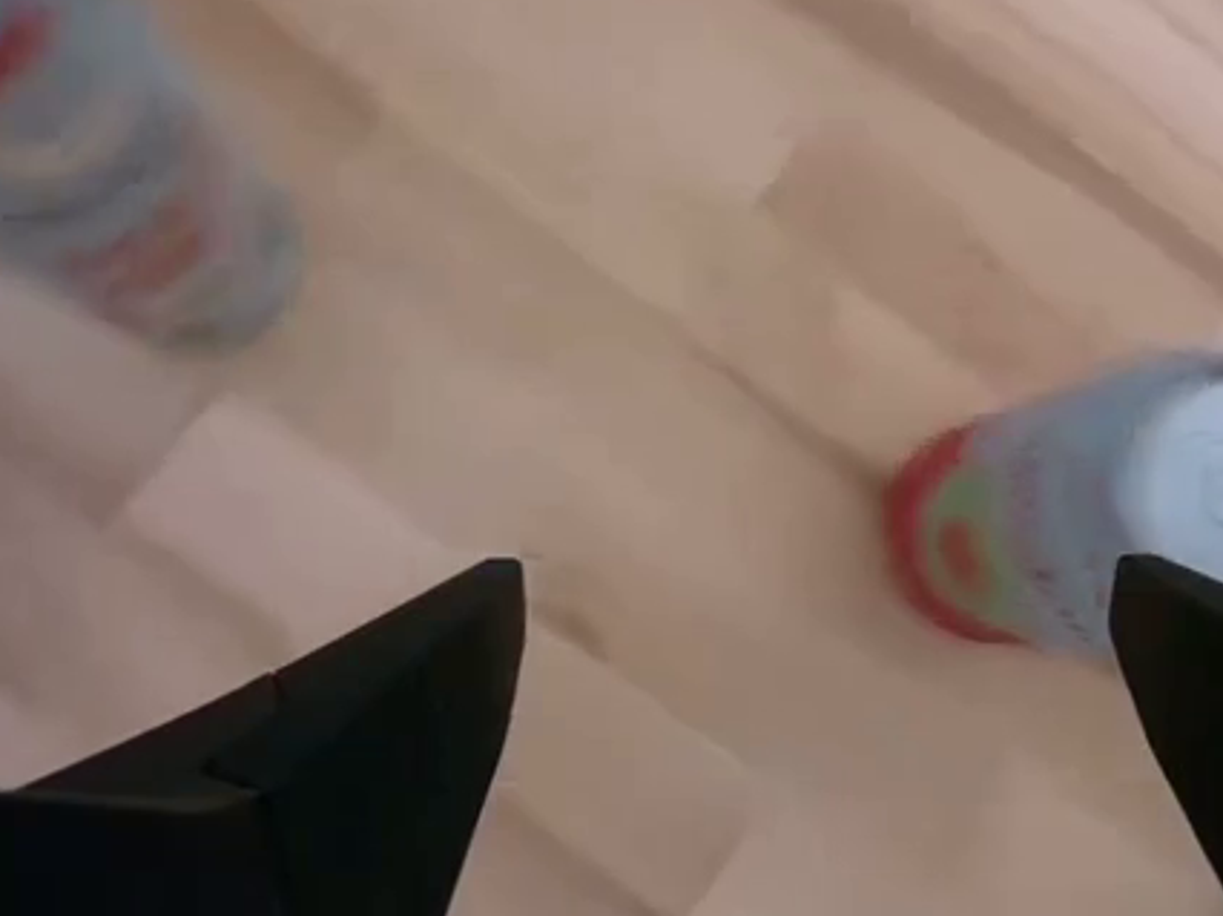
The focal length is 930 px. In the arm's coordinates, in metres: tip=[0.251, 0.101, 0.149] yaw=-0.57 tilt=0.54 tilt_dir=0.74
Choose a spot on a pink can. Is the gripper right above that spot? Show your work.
Pink can: at (1126, 495)
Where the gripper would land: (690, 580)
Offset right in the image ≈ 0.068 m
Offset up in the image ≈ 0.016 m
Image right, in the arm's axes = (cos(yaw), sin(yaw)) = (cos(-0.57), sin(-0.57)) = (0.842, -0.540)
Image up, in the arm's axes = (-sin(yaw), cos(yaw)) = (0.540, 0.842)
Move = offset right × image right + offset up × image up = 0.068 × (0.842, -0.540) + 0.016 × (0.540, 0.842) = (0.066, -0.023) m
New position = tip + move = (0.251, 0.101) + (0.066, -0.023) = (0.317, 0.078) m
Length of the move = √(0.066² + (-0.023)²) = 0.070 m
Lined up (within 0.02 m)? 0.070 ≥ 0.02, so no
